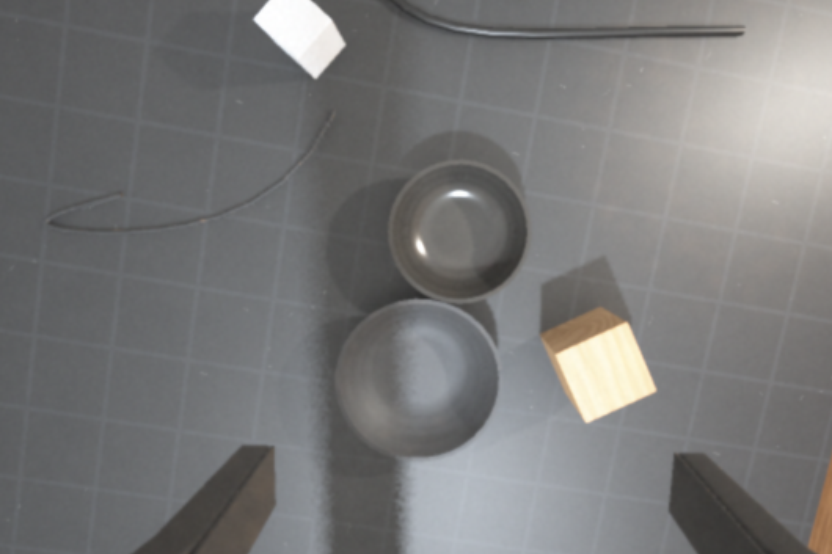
Operator: Which of the two, the cube located at (597, 363) or the block located at (300, 29), is closer to the fingers of the gripper?
Robot: cube
Operator: hand lined up w/ the bowl located at (460, 231) to within 2 in? True or false?
Robot: true
Operator: Give the fingertip-relative position of the point at (203, 19), gripper frame. In inches, please. Positive means right and down and forward.
Robot: -6.9, -7.1, +9.7
Operator: The bowl located at (419, 380) is on the left or the right of the end effector?
Robot: left
Operator: What's the left/right, up/down, in/out move that gets the jaws onto the point at (40, 153), in inches? Use signs: + is right and down and forward.
Robot: -11.5, -3.5, +9.4
Operator: How far forward must the end effector still travel before its fingertips draw level with the bowl located at (419, 380), in inches?
Robot: 9.3
